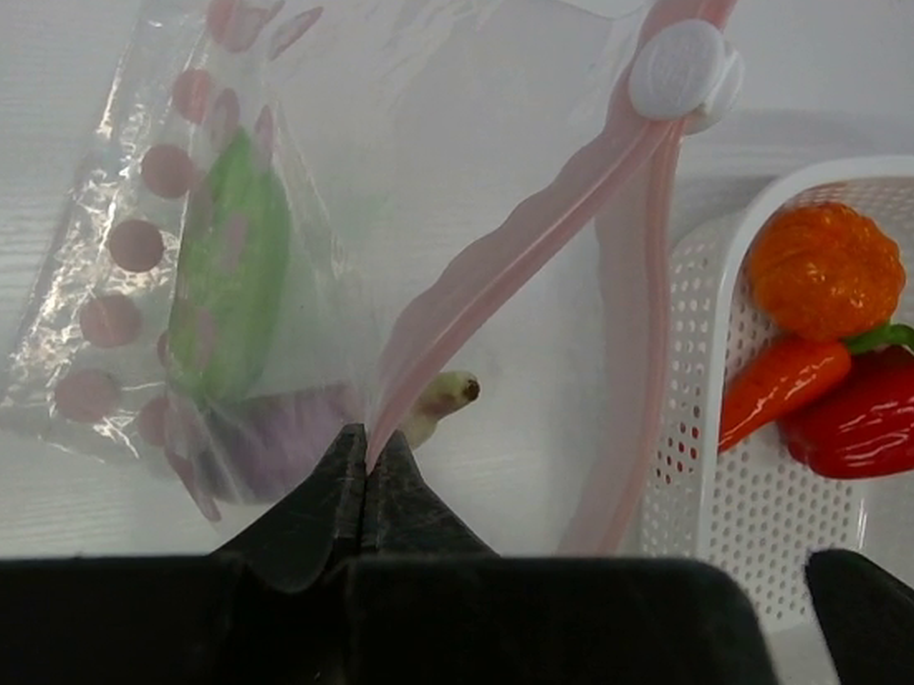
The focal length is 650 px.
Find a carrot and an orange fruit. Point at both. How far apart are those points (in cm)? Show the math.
Carrot: pixel (784, 389), depth ~ 39.5 cm
Orange fruit: pixel (822, 268), depth ~ 35.6 cm
Offset in the image plane ~ 6.8 cm
Depth offset = 39.5 - 35.6 = 3.9 cm
Straight-line distance = sqrt(offset in the image plane**2 + depth offset**2) = sqrt(6.8**2 + 3.9**2) = 7.8 cm
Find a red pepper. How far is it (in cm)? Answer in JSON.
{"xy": [866, 422], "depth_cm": 38.7}
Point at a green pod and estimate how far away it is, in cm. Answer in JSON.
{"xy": [232, 268], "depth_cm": 33.5}
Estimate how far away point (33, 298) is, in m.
0.314
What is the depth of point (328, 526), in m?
0.088
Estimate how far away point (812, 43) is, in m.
0.404
